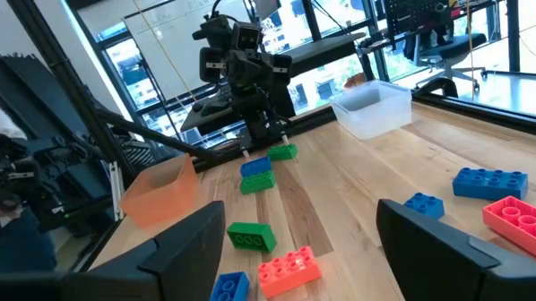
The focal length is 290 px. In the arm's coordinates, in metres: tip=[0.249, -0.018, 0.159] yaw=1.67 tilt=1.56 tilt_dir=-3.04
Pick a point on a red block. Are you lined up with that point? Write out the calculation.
Red block: at (291, 270)
Spot straight below the gripper: below the picture
Gap right in the picture ≈ -0.047 m
Gap up in the picture ≈ 0.153 m
Picture right, in the arm's axes = (cos(yaw), sin(yaw)) = (cos(1.67), sin(1.67)) = (-0.099, 0.995)
Picture up, in the arm's axes = (-sin(yaw), cos(yaw)) = (-0.995, -0.099)
Move = gap right * picture right + gap up * picture up = -0.047 * (-0.099, 0.995) + 0.153 * (-0.995, -0.099) = (-0.148, -0.062) m
Goal = tip + move = (0.249, -0.018) + (-0.148, -0.062) = (0.101, -0.080) m
Length of the move = sqrt((-0.148)^2 + (-0.062)^2) = 0.160 m
Lined up (within 0.02 m)? 0.160 >= 0.02, so no
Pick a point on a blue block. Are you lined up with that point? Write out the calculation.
Blue block: at (482, 184)
Spot straight below the gripper: below the picture
Gap right in the picture ≈ 0.183 m
Gap up in the picture ≈ 0.199 m
Picture right, in the arm's axes = (cos(yaw), sin(yaw)) = (cos(1.67), sin(1.67)) = (-0.099, 0.995)
Picture up, in the arm's axes = (-sin(yaw), cos(yaw)) = (-0.995, -0.099)
Move = gap right * picture right + gap up * picture up = 0.183 * (-0.099, 0.995) + 0.199 * (-0.995, -0.099) = (-0.216, 0.162) m
Goal = tip + move = (0.249, -0.018) + (-0.216, 0.162) = (0.033, 0.144) m
Length of the move = sqrt((-0.216)^2 + 0.162^2) = 0.270 m
Lined up (within 0.02 m)? 0.270 >= 0.02, so no
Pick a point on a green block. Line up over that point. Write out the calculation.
Green block: at (251, 236)
Spot straight below the gripper: below the picture
Gap right in the picture ≈ -0.096 m
Gap up in the picture ≈ 0.227 m
Picture right, in the arm's axes = (cos(yaw), sin(yaw)) = (cos(1.67), sin(1.67)) = (-0.099, 0.995)
Picture up, in the arm's axes = (-sin(yaw), cos(yaw)) = (-0.995, -0.099)
Move = gap right * picture right + gap up * picture up = -0.096 * (-0.099, 0.995) + 0.227 * (-0.995, -0.099) = (-0.216, -0.118) m
Goal = tip + move = (0.249, -0.018) + (-0.216, -0.118) = (0.033, -0.136) m
Length of the move = sqrt((-0.216)^2 + (-0.118)^2) = 0.246 m
Lined up already (within 0.02 m)? 0.246 >= 0.02, so no
